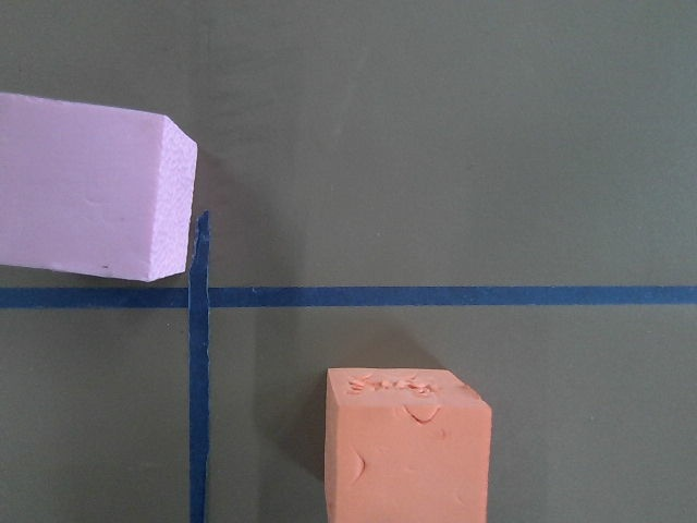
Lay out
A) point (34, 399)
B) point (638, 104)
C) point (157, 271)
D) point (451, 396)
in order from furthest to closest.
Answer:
1. point (638, 104)
2. point (34, 399)
3. point (451, 396)
4. point (157, 271)

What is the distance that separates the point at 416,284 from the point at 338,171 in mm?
69

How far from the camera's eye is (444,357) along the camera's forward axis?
258 mm

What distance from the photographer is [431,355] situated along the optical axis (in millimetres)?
257

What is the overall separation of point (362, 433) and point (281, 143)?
138 millimetres

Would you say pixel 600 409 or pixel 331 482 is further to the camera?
pixel 600 409

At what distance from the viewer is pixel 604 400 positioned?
0.269 meters

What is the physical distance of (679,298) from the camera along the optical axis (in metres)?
0.270

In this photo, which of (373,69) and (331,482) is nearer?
(331,482)

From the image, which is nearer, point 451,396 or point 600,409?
point 451,396

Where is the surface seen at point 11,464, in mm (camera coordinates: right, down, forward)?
(-159, 95, 237)

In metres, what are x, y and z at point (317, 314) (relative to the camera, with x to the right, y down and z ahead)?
(-0.015, 0.025, 0.249)

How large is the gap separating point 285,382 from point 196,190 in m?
0.103

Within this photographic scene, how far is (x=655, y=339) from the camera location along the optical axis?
27.0 centimetres

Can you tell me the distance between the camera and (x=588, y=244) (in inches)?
10.37

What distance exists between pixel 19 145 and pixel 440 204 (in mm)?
179

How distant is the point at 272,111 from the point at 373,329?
11.7 cm

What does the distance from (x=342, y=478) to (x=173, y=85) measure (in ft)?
0.617

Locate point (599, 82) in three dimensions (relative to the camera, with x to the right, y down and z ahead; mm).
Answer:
(129, -93, 259)

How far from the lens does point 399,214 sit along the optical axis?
25.2cm

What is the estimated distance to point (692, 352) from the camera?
273 millimetres

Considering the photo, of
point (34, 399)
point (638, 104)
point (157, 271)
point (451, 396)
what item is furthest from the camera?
point (638, 104)

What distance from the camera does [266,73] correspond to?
0.789ft
